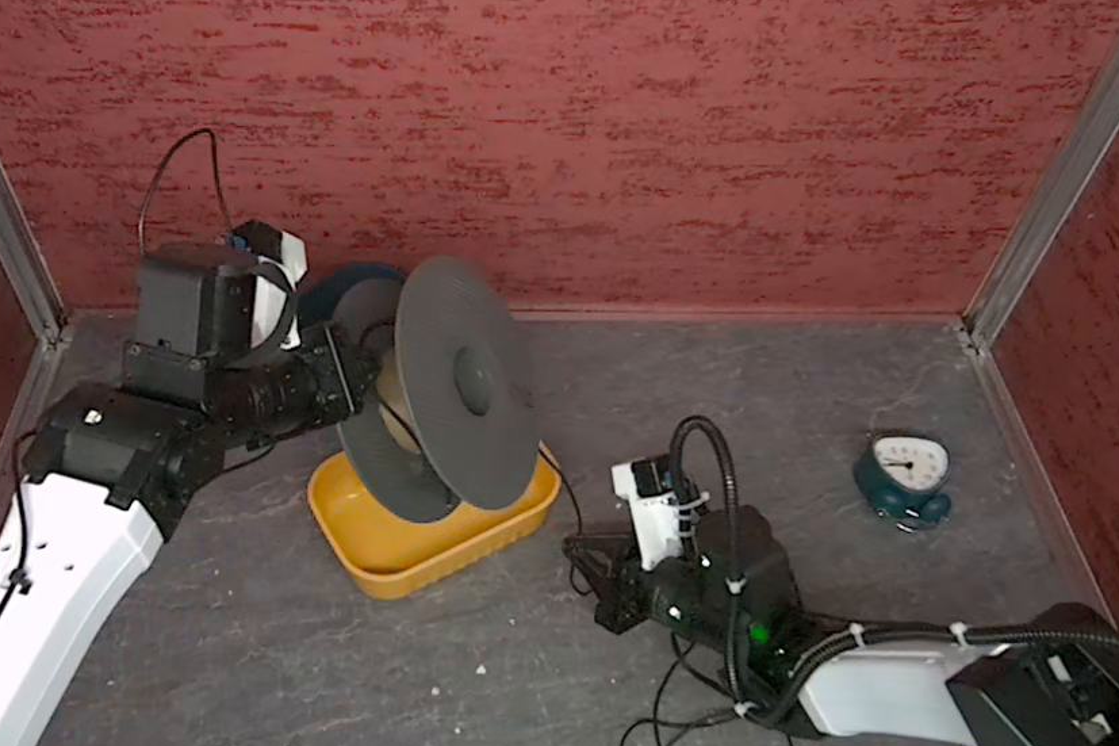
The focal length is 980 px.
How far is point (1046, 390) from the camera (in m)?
1.161
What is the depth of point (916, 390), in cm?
117.2
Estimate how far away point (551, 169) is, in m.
1.090
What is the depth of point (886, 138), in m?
1.061
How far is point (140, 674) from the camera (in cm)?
94.0
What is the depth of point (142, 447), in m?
0.502
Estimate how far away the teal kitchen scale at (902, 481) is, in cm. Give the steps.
True size ≈ 11.0 cm
Endpoints: (902, 431), (902, 531)
Size in the image = 531 − 431 = 100 px
Depth = focal length × true size / size in the image = 980 × 11.0 / 100 = 107.8 cm
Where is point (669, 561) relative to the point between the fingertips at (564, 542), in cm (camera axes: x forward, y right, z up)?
-8.0, 8.1, -0.5
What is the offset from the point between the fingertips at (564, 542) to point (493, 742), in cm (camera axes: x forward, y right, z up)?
-1.0, -6.7, -18.2
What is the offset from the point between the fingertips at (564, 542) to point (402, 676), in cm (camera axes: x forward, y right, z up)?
3.2, -15.3, -13.3
